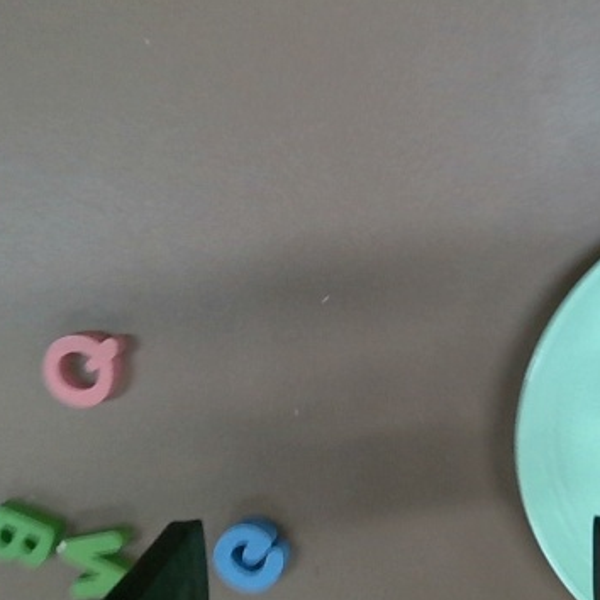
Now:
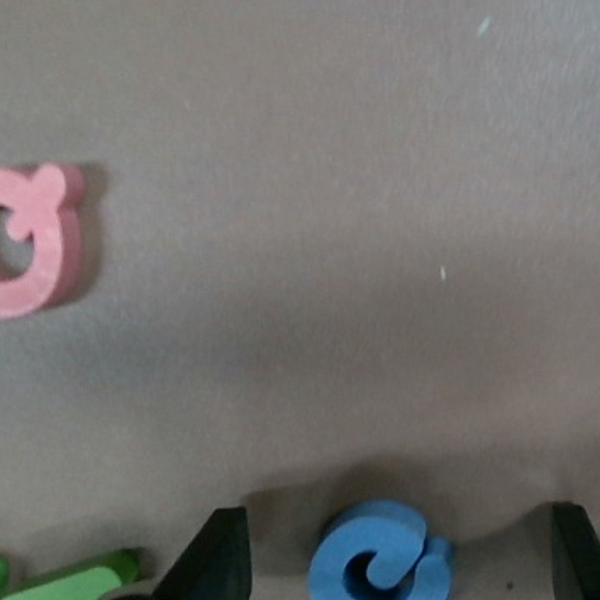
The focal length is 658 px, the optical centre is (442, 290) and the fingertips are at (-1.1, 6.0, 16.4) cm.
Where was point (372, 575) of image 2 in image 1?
[245, 556]
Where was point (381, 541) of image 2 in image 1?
[250, 540]
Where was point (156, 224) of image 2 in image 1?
[162, 367]
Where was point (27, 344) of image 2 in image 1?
[90, 419]
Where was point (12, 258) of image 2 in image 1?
[86, 375]
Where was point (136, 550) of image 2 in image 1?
[131, 525]
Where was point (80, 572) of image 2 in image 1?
[101, 532]
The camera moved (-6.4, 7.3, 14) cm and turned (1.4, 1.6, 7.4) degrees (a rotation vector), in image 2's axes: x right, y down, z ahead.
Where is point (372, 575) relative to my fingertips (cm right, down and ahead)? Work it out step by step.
Same point in image 1: (245, 556)
Lens distortion: small
Corrected for the turn = (245, 556) rotated by (-1.4, -1.6, -7.4) degrees = (260, 602)
Disparity in x = 260 - 372 = -112 px
Pixels from centre = 260 - 442 = -182 px
Depth = (focal length * move right - pixels from centre * move ahead) / disparity = (658 * (-6.4) - (-182) * 14) / (-112) = (-4211.2 - (-2548)) / (-112) = -1663.2 / (-112) = 14.8 cm
Right of the camera = (x - centre x) * depth / focal length = (372 - 442) * 14.8 / 658 = -1.6 cm
Down from the camera = (y - centre y) * depth / focal length = (575 - 290) * 14.8 / 658 = 6.4 cm
Offset = (right, down, depth) - fingertips = (-1.6, 6.4, 14.8) - (-1.1, 6.0, 16.4) = (-0.5, 0.4, -1.6) cm
Between the fingers? yes
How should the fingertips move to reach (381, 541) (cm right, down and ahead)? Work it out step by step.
Same point in image 1: (250, 540)
Lens distortion: small
Corrected for the turn = (250, 540) rotated by (-1.4, -1.6, -7.4) degrees = (263, 585)
Disparity in x = 263 - 381 = -118 px
Pixels from centre = 263 - 442 = -179 px
Depth = (focal length * move right - pixels from centre * move ahead) / disparity = (658 * (-6.4) - (-179) * 14) / (-118) = (-4211.2 - (-2506)) / (-118) = -1705.2 / (-118) = 14.5 cm
Right of the camera = (x - centre x) * depth / focal length = (381 - 442) * 14.5 / 658 = -1.3 cm
Down from the camera = (y - centre y) * depth / focal length = (541 - 290) * 14.5 / 658 = 5.5 cm
Offset = (right, down, depth) - fingertips = (-1.3, 5.5, 14.5) - (-1.1, 6.0, 16.4) = (-0.2, -0.5, -1.9) cm
Between the fingers? yes
